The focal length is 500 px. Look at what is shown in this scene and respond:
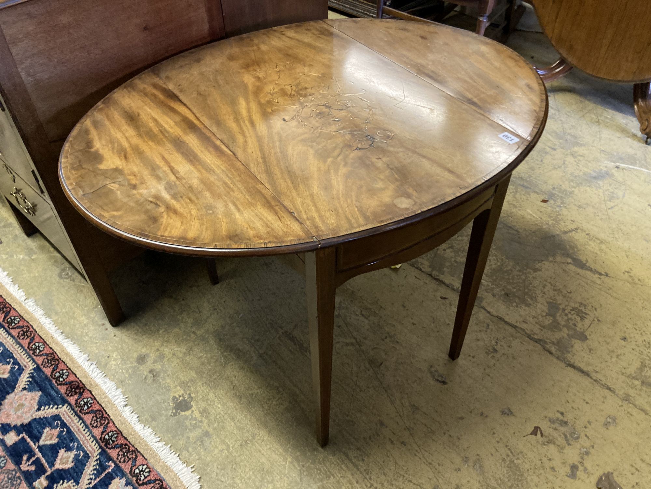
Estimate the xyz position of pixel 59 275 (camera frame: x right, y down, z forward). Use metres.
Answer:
(-0.90, 0.10, 1.67)

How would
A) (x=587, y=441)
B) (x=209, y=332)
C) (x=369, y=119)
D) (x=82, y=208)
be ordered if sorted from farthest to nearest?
1. (x=209, y=332)
2. (x=587, y=441)
3. (x=369, y=119)
4. (x=82, y=208)

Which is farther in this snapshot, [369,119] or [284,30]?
[284,30]

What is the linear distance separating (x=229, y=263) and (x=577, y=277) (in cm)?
117

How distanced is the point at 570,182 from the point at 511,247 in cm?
49

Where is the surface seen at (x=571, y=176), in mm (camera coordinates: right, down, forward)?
(1008, -277, 2041)

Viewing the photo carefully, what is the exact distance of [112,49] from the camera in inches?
46.0

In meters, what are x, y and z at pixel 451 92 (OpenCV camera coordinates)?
(0.28, -0.34, 1.10)

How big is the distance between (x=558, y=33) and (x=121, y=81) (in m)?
1.96

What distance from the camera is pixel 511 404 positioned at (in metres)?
1.32

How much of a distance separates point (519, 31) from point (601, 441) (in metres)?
2.55

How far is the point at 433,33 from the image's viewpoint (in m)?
1.34

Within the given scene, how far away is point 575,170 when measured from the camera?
2072 millimetres

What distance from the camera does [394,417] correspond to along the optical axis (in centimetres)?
129

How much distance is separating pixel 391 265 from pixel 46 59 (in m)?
0.86

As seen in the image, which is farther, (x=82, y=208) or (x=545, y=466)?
(x=545, y=466)

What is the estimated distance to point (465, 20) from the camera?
313 centimetres

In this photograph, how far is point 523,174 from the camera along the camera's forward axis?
2.06 meters

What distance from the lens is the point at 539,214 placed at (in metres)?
1.88

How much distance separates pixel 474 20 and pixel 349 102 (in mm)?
2461

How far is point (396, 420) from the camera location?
1290 mm

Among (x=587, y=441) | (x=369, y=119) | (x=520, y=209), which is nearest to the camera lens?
(x=369, y=119)
